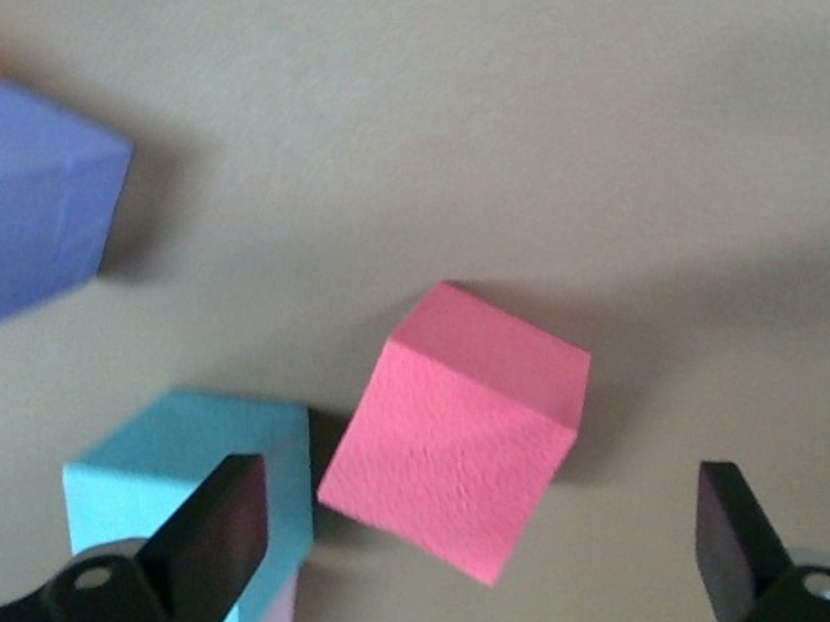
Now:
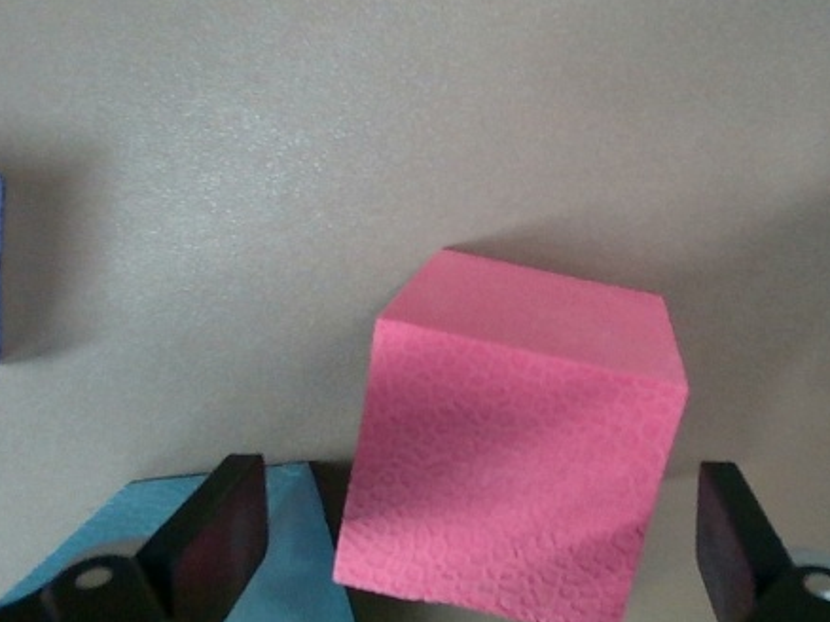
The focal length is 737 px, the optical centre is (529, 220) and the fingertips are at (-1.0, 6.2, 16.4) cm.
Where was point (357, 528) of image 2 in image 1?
[341, 470]
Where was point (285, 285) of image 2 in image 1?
[321, 276]
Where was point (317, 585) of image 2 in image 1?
[297, 494]
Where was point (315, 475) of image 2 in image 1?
[309, 417]
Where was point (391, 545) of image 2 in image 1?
[361, 486]
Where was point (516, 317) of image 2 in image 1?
[480, 354]
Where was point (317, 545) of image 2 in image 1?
[301, 467]
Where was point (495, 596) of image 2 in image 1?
[420, 532]
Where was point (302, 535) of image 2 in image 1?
[292, 461]
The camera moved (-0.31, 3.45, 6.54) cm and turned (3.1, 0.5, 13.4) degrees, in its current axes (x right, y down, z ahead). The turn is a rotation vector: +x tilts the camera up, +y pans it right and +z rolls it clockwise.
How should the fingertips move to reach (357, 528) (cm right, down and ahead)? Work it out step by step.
In image 1: (341, 470)
Lens distortion: small
Without the rotation = (341, 470) rotated by (-3.1, -0.5, -13.4) degrees = (399, 554)
Disparity in x = 399 - 357 = 42 px
Pixels from centre = 399 - 529 = -130 px
Depth = (focal length * move right - pixels from centre * move ahead) / disparity = (737 * (-0.31) - (-130) * 6.54) / 42 = (-228.47 - (-850.2)) / 42 = 621.73 / 42 = 14.8 cm
Right of the camera = (x - centre x) * depth / focal length = (357 - 529) * 14.8 / 737 = -3.5 cm
Down from the camera = (y - centre y) * depth / focal length = (528 - 220) * 14.8 / 737 = 6.2 cm
Offset = (right, down, depth) - fingertips = (-3.5, 6.2, 14.8) - (-1.0, 6.2, 16.4) = (-2.5, 0.0, -1.6) cm
If I closed now, would that point be between the fingertips? maybe
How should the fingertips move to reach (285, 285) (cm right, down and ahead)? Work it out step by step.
In image 1: (321, 276)
Lens distortion: small
Without the rotation = (321, 276) rotated by (-3.1, -0.5, -13.4) degrees = (336, 364)
Disparity in y = 364 - 285 = 79 px
Pixels from centre = 364 - 220 = 144 px
Depth = (focal length * move down - pixels from centre * move ahead) / disparity = (737 * 3.45 - 144 * 6.54) / 79 = (2542.65 - 941.76) / 79 = 1600.89 / 79 = 20.3 cm
Right of the camera = (x - centre x) * depth / focal length = (285 - 529) * 20.3 / 737 = -6.7 cm
Down from the camera = (y - centre y) * depth / focal length = (285 - 220) * 20.3 / 737 = 1.8 cm
Offset = (right, down, depth) - fingertips = (-6.7, 1.8, 20.3) - (-1.0, 6.2, 16.4) = (-5.7, -4.4, 3.9) cm
If I closed now, would that point be between the fingertips? no
